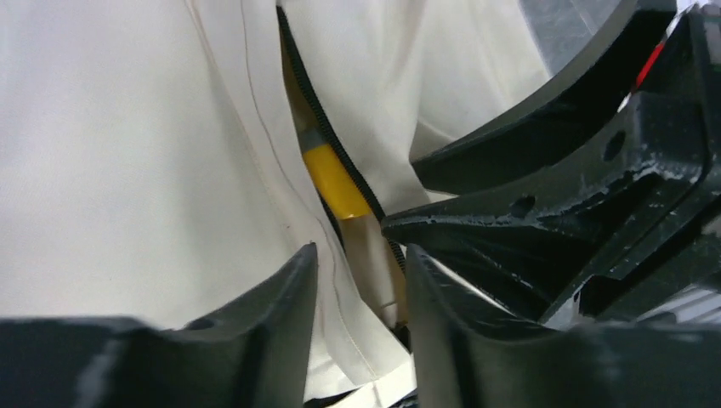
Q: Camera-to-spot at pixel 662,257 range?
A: 0.097 metres.
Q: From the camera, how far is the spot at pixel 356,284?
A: 0.190 metres.
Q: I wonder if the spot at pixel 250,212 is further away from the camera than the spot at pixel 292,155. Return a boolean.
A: True
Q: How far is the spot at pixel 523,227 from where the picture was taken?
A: 0.117 metres.
